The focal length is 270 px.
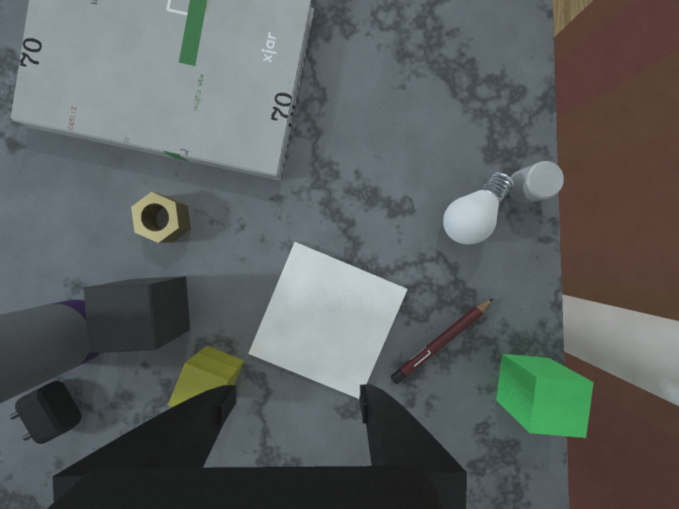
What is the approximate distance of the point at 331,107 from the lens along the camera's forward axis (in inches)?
8.37

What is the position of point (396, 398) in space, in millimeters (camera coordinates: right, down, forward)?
(46, 117, 223)

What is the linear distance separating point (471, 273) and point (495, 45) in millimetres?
178

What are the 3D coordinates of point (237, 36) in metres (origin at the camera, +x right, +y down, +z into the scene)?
(-0.073, -0.155, 0.195)

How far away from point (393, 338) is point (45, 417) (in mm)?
265

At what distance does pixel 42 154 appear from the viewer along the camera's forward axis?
212 millimetres

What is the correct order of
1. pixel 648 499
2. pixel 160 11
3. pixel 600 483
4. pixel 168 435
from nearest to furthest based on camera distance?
pixel 168 435, pixel 160 11, pixel 648 499, pixel 600 483

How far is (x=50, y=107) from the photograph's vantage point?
0.196 meters

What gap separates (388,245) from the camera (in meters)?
0.217

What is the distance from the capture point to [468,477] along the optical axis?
22.6cm

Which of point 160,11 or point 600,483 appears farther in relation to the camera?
point 600,483

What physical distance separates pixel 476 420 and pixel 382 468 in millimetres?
204

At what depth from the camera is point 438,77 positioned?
0.696ft

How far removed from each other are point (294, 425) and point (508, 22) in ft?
1.181

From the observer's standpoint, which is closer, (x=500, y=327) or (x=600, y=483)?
(x=500, y=327)

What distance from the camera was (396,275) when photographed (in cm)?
21.8

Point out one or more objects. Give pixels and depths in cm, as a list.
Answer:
- pen (439, 342): 21.3 cm
- nut (149, 218): 20.7 cm
- plug (47, 412): 20.1 cm
- block (206, 373): 18.8 cm
- bulb (476, 211): 18.2 cm
- cube (136, 314): 17.5 cm

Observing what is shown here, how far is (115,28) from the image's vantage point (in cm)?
19.4
